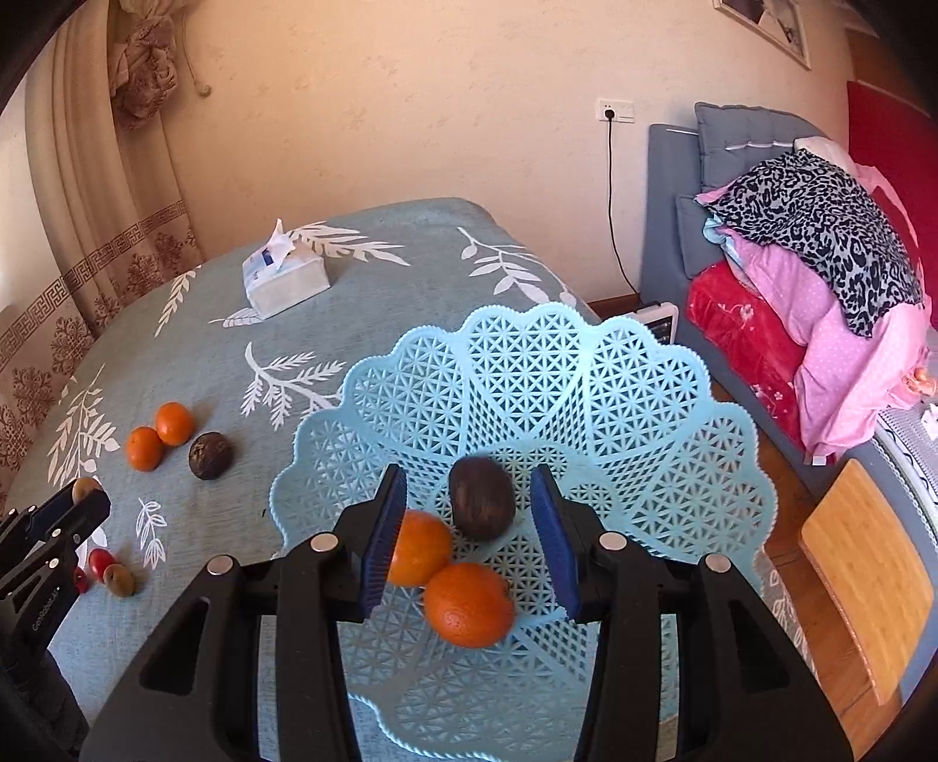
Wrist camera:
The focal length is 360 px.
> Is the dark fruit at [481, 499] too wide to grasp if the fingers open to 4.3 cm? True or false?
False
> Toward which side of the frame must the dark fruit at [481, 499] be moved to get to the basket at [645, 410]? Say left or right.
Right
